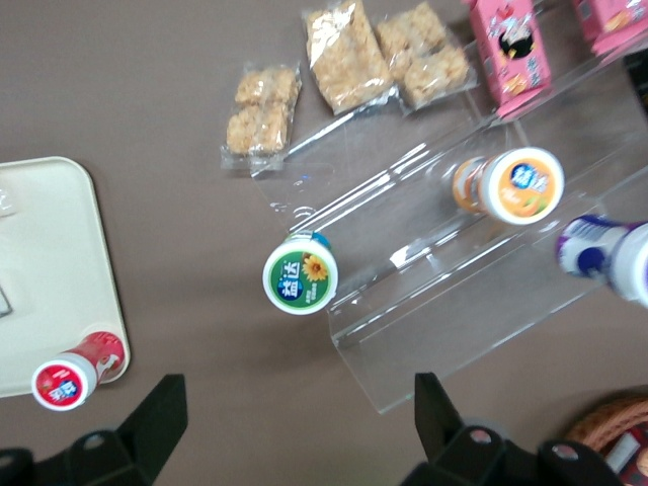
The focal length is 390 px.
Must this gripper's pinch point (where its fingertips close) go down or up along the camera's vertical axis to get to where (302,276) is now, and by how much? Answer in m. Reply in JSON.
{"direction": "up", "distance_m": 0.029}

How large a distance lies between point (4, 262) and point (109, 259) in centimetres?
12.1

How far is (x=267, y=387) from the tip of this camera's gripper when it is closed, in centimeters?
35.4

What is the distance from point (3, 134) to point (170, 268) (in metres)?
0.233

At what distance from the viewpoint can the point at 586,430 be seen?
1.497 feet

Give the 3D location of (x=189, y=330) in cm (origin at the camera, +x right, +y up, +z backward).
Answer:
(-16.6, -10.4, -46.7)

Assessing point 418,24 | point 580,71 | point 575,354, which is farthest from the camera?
point 575,354

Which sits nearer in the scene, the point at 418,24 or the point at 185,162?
the point at 418,24

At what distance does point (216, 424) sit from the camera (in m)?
0.486

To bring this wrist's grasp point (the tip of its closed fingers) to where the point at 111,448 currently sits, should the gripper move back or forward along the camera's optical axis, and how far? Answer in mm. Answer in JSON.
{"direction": "back", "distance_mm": 60}

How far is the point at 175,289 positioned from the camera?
45.9 centimetres

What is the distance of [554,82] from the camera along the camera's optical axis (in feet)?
1.399

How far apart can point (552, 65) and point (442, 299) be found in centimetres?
28.5

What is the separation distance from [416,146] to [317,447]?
1.279 feet

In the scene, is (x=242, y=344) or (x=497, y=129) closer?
(x=497, y=129)

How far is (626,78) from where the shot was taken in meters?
0.348

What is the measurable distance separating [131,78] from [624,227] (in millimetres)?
475

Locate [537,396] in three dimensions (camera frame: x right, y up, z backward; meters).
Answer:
(0.265, -0.194, -0.491)

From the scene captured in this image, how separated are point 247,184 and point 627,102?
17.26 inches

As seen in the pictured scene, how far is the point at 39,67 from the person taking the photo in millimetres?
420

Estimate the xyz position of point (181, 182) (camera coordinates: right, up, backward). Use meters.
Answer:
(-0.166, 0.069, -0.441)

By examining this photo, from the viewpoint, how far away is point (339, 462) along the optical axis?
0.498 metres

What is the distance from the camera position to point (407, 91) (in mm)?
385

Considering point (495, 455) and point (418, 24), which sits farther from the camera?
point (418, 24)

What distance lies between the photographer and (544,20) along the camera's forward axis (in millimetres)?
419

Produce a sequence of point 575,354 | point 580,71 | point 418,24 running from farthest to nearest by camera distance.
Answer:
point 575,354
point 580,71
point 418,24

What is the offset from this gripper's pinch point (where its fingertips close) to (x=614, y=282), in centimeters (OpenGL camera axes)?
(19.0, 2.8, -9.0)
